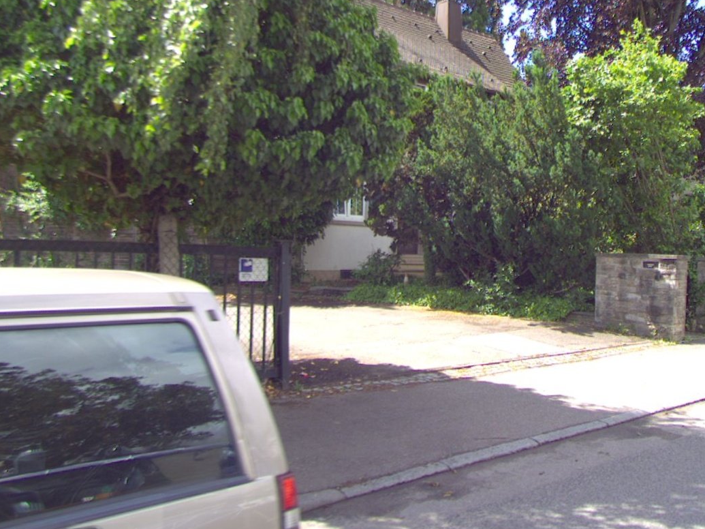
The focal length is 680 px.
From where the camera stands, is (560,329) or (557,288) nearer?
(560,329)

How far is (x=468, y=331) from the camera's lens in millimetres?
10464

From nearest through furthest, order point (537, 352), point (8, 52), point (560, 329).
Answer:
point (8, 52) → point (537, 352) → point (560, 329)

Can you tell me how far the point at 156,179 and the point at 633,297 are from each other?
869 cm

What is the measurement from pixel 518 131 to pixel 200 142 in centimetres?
798

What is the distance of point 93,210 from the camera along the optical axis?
6287 millimetres

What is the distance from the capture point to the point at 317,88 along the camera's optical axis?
5309 millimetres

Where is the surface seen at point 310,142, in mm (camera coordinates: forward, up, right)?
(5261, 908, -313)

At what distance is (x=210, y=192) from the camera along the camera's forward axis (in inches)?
238

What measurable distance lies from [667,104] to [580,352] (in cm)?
522

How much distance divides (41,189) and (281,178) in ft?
7.18

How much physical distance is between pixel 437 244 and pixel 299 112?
962 cm

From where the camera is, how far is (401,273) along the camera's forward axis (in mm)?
16169

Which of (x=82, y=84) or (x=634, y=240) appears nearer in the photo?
(x=82, y=84)

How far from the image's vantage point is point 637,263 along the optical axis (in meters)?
11.2

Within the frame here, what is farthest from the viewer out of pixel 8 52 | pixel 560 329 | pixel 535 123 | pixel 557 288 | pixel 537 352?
pixel 557 288

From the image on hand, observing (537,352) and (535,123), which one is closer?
(537,352)

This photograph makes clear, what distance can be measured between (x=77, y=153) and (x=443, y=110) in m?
7.44

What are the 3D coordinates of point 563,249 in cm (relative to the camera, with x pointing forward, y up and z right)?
(1245, 28, 398)

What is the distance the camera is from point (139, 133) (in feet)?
15.4

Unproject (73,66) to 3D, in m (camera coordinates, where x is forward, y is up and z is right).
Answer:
(4.74, 1.30, -1.88)

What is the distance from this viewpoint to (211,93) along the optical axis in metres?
4.20

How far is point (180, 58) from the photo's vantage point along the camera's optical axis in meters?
3.68
